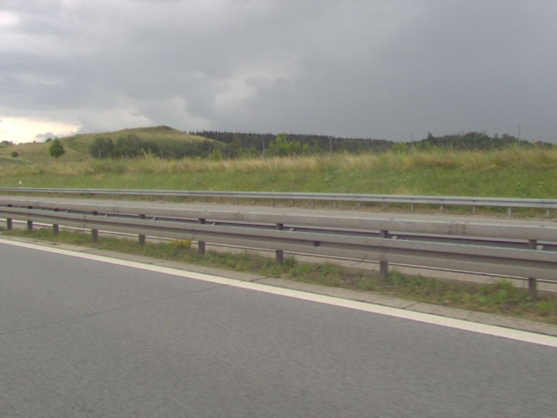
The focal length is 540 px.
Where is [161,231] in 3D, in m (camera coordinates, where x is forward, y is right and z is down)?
(10.72, -2.31, 0.43)

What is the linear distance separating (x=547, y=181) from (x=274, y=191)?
1389 centimetres

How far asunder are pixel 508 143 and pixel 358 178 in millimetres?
7233

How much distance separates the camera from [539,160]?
22.4 meters

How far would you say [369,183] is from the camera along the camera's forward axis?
26.4 meters

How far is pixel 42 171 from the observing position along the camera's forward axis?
173 feet

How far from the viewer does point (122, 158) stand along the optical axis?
45.1 m

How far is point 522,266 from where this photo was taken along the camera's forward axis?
19.9ft

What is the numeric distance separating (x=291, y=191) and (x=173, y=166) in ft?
43.3

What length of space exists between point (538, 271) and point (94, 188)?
133ft

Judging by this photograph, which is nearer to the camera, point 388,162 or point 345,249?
point 345,249

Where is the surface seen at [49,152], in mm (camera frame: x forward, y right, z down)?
(65128, -27560, -6686)

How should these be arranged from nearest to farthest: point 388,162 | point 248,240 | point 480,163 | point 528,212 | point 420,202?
1. point 248,240
2. point 528,212
3. point 420,202
4. point 480,163
5. point 388,162

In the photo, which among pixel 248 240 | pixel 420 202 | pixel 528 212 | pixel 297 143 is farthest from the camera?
pixel 297 143

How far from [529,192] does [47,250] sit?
17557mm

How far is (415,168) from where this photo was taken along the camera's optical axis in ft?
84.6

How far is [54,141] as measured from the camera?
65.2m

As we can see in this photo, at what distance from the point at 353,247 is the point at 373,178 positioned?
19485mm

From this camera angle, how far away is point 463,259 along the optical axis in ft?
21.6

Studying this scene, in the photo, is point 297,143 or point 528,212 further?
point 297,143

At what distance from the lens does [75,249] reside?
38.4ft

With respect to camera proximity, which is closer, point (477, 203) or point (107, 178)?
point (477, 203)

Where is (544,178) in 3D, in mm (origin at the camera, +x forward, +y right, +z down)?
(21325, 10615, -1190)
